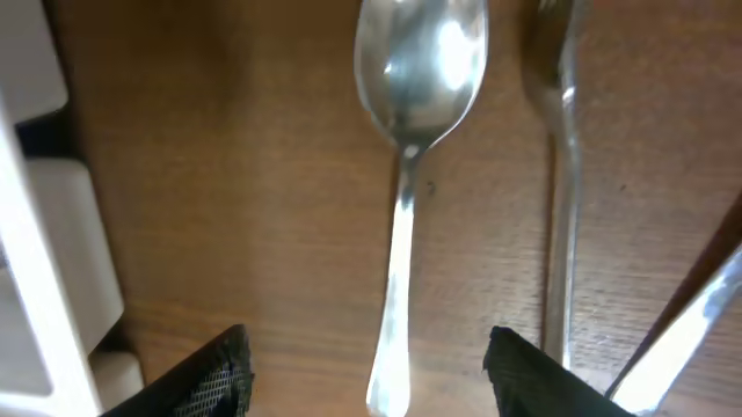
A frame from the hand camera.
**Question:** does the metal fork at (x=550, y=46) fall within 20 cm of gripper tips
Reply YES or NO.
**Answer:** YES

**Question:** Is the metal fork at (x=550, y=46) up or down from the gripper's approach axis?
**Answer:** up

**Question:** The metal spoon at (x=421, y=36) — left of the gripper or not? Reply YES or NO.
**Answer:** NO

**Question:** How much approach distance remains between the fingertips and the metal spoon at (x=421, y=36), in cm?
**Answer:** 5.2 cm

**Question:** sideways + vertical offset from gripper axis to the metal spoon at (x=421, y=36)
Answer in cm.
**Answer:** 1.6 cm right; 7.1 cm up

